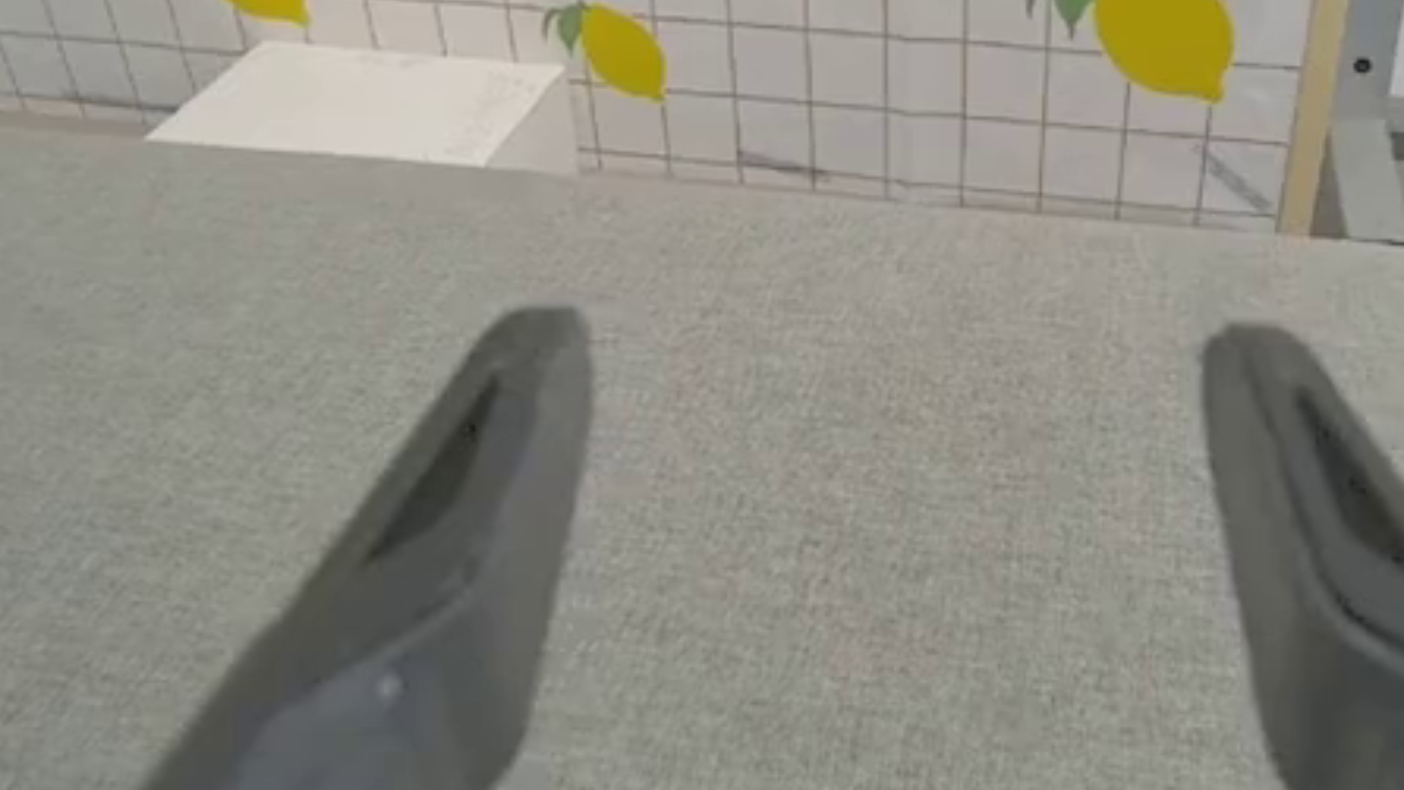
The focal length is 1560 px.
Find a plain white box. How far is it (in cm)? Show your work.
Pixel: (363, 102)
Edges: (203, 89), (574, 121)
Span in pixels = sqrt((574 - 203)^2 + (121 - 89)^2) = 372 px
Real span ≈ 24.1 cm
Distance = focal length * real span / span in pixels = 1560 * 24.1 / 372 = 101.1 cm
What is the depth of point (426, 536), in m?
0.091
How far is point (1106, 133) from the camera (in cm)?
94.2
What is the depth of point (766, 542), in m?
0.311
